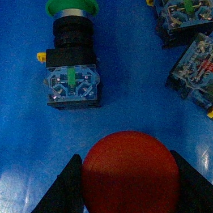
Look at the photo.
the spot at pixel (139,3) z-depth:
18.1 cm
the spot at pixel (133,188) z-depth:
7.9 cm
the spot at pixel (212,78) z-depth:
13.2 cm
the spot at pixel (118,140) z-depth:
8.5 cm
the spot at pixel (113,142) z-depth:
8.6 cm
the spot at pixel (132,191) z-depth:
7.9 cm
